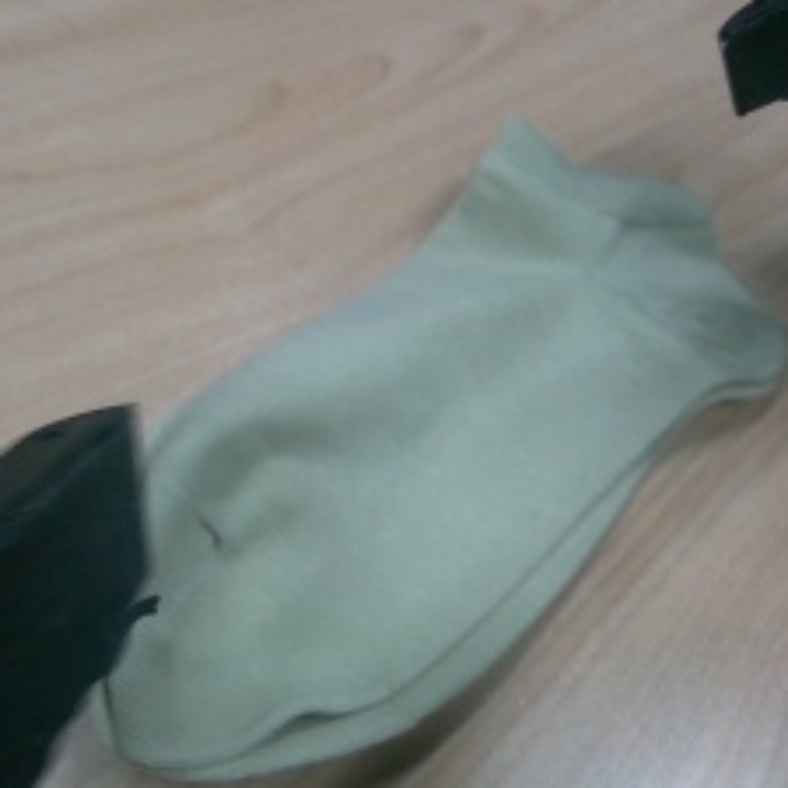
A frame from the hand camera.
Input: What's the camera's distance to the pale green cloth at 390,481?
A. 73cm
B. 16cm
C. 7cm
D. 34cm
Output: B
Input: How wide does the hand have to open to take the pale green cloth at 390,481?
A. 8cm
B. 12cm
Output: A
